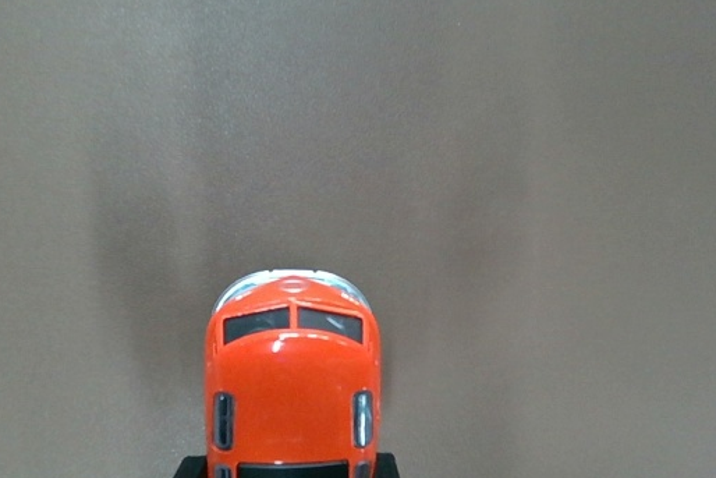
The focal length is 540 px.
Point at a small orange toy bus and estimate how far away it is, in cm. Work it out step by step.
Position in the image: (293, 346)
Opposite edges: (208, 438), (376, 438)
Size in the image = 376 − 208 = 168 px
True size ≈ 4.2 cm
Distance from the camera = focal length × true size ÷ size in the image = 540 × 4.2 ÷ 168 = 13.5 cm
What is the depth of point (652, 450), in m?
0.198
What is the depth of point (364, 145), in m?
0.178
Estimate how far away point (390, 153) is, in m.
0.179
